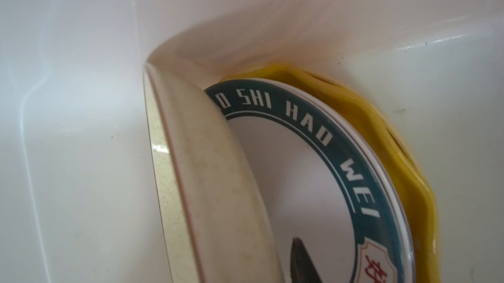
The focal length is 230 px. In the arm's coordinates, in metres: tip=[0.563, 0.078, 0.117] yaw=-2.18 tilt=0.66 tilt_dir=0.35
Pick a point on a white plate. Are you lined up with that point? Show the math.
White plate: pixel (309, 175)
Where the gripper would land, going straight down: (313, 205)
Error right in the image ≈ -0.001 m
Error up in the image ≈ 0.017 m
Image right, in the arm's axes = (cos(yaw), sin(yaw)) = (cos(-2.18), sin(-2.18)) = (-0.572, -0.820)
Image up, in the arm's axes = (-sin(yaw), cos(yaw)) = (0.820, -0.572)
Move = error right × image right + error up × image up = -0.001 × (-0.572, -0.820) + 0.017 × (0.820, -0.572) = (0.015, -0.009) m
Target = tip + move = (0.563, 0.078) + (0.015, -0.009) = (0.578, 0.069) m
Length of the move = √(0.015² + (-0.009)²) = 0.017 m
Lined up (within 0.02 m)? 0.017 < 0.02, so yes
